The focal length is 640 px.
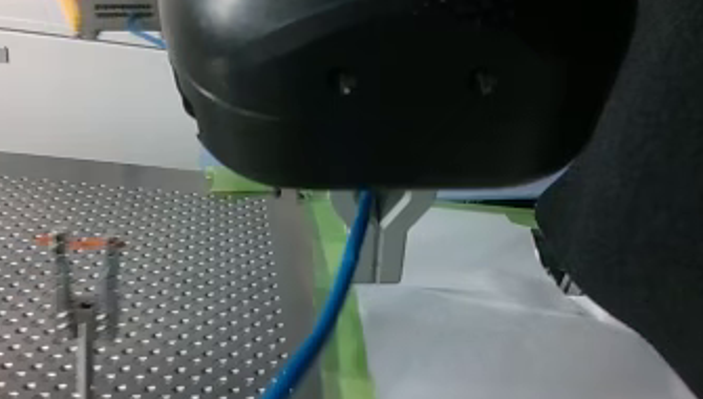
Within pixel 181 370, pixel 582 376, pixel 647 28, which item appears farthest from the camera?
pixel 647 28

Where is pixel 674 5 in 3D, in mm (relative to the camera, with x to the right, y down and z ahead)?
(333, -200, 686)

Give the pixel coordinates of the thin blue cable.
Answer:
[320,320]

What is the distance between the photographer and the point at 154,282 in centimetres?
56.5

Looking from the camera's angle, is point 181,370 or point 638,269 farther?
point 638,269

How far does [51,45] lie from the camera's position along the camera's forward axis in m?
1.122

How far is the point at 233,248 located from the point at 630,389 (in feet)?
1.306

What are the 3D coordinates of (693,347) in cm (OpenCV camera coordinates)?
(33.3, 14.4, 62.8)

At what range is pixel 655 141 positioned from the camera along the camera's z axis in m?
0.686

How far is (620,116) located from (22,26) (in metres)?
0.966

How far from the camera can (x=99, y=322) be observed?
0.331m

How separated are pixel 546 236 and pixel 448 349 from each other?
1.056 feet

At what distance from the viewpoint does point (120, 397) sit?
1.424ft

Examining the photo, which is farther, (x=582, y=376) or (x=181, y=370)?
(x=582, y=376)

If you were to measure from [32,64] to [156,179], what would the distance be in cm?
54.9

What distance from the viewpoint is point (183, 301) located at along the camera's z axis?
548 millimetres

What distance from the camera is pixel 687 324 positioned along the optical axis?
64.0cm

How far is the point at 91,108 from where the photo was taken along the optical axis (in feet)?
3.875
